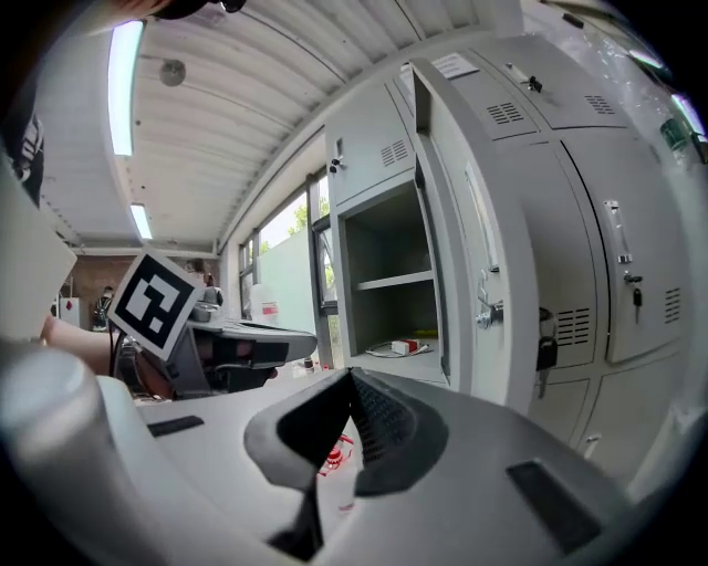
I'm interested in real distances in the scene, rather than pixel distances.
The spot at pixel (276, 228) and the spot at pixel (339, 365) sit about 2.129 metres from each other.
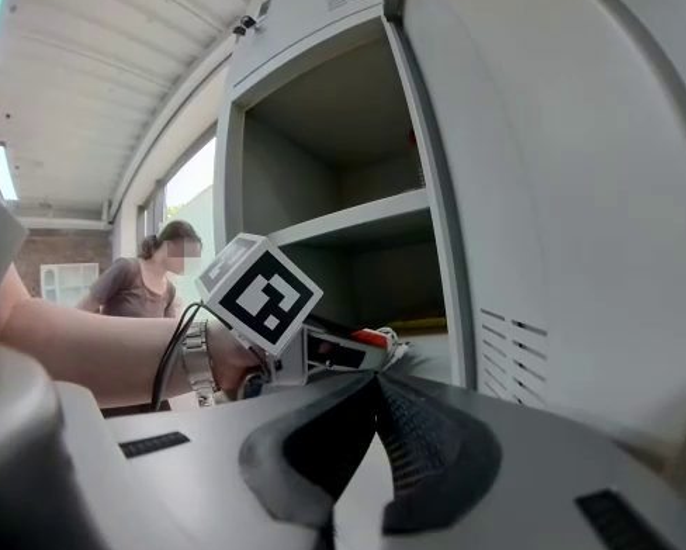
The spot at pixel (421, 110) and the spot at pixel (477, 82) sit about 0.078 metres from each other.
